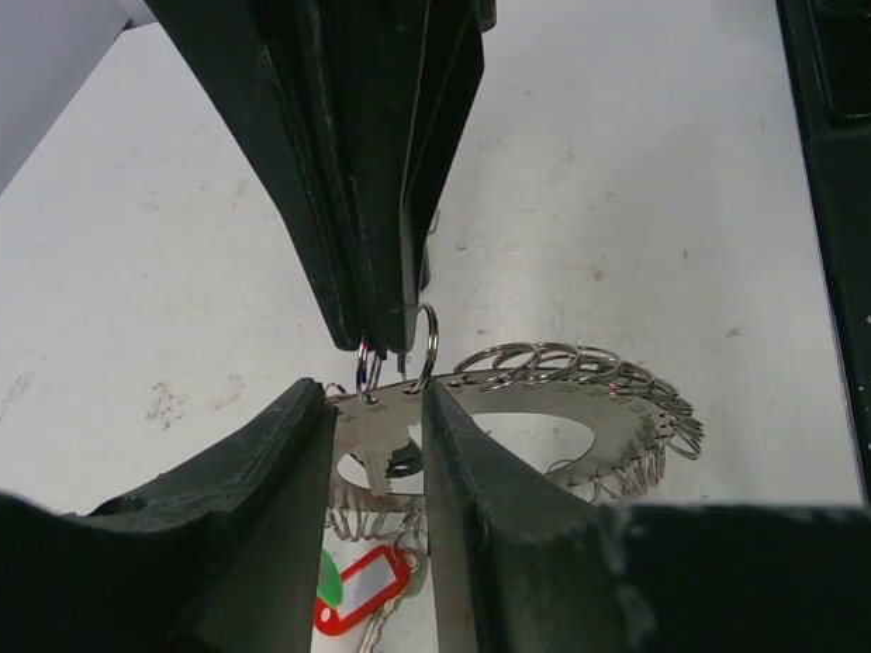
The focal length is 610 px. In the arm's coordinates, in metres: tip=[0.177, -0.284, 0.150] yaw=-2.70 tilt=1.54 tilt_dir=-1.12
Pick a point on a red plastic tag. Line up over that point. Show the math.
Red plastic tag: pixel (376, 576)
Where the gripper would land: (375, 397)
Offset right in the picture: about -0.054 m
Offset up in the picture: about -0.003 m
Picture right, in the arm's axes = (cos(yaw), sin(yaw)) = (cos(-2.70), sin(-2.70)) = (-0.904, -0.427)
Picture up, in the arm's axes = (-sin(yaw), cos(yaw)) = (0.427, -0.904)
Move = offset right * picture right + offset up * picture up = -0.054 * (-0.904, -0.427) + (-0.003) * (0.427, -0.904) = (0.048, 0.026) m
New position = tip + move = (0.177, -0.284) + (0.048, 0.026) = (0.225, -0.258) m
Distance to move = sqrt(0.048^2 + 0.026^2) = 0.055 m
Lined up already (within 0.02 m)? 0.055 >= 0.02, so no
